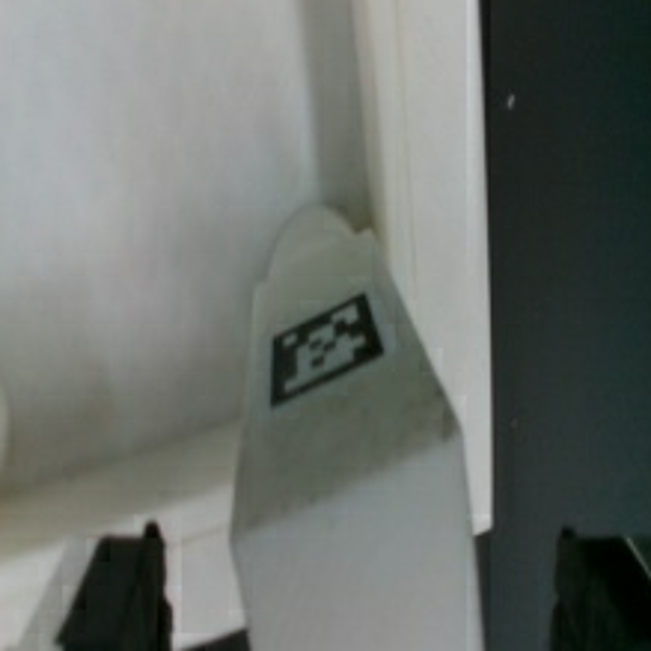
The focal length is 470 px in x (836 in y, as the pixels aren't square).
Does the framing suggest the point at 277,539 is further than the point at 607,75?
No

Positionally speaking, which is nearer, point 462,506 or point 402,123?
point 462,506

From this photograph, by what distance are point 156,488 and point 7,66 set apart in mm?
76

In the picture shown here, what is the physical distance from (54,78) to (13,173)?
20 mm

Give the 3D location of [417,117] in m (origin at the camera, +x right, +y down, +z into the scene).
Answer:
(0.024, -0.030, 0.120)

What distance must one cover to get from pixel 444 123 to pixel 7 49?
0.118 m

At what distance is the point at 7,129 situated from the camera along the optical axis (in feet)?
0.430

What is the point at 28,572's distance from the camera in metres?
0.127

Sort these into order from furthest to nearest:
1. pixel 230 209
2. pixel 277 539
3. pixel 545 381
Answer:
pixel 545 381, pixel 230 209, pixel 277 539

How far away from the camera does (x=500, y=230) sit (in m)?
0.159

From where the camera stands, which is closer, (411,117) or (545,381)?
(411,117)

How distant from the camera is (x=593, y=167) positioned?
0.159 metres

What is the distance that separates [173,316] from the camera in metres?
0.146

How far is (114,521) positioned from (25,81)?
0.237 ft

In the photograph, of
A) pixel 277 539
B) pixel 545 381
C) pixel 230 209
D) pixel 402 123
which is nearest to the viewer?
pixel 277 539

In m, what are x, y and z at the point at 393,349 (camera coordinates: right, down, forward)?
(0.012, 0.002, 0.081)

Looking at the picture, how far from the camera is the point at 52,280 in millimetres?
140

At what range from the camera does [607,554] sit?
3.02 inches

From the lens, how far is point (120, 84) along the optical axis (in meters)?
0.133

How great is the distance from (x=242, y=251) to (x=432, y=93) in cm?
6.3

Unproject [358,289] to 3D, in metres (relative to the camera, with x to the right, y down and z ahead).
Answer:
(0.007, -0.004, 0.102)

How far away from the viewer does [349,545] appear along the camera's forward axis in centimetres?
6.4

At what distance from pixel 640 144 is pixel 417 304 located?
0.307 ft
